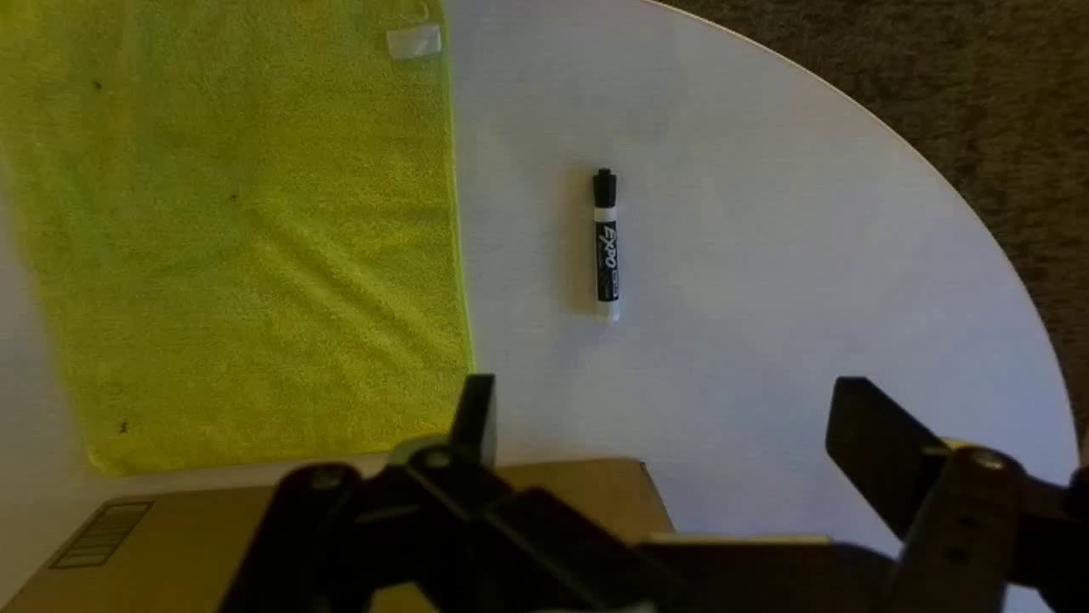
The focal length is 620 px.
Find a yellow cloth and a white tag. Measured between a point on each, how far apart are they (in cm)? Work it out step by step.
Yellow cloth: at (255, 213), depth ≈ 46.4 cm
White tag: at (414, 40), depth ≈ 43.7 cm
Gap in the image plane ≈ 17.0 cm
Depth gap = 46.4 - 43.7 = 2.7 cm
Straight-line distance = sqrt(gap in the image plane^2 + depth gap^2) = sqrt(17.0^2 + 2.7^2) = 17.2 cm
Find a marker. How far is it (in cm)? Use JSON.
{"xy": [607, 254], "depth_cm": 49.1}
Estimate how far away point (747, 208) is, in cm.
50.0
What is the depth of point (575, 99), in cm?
45.9
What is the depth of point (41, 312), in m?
0.475
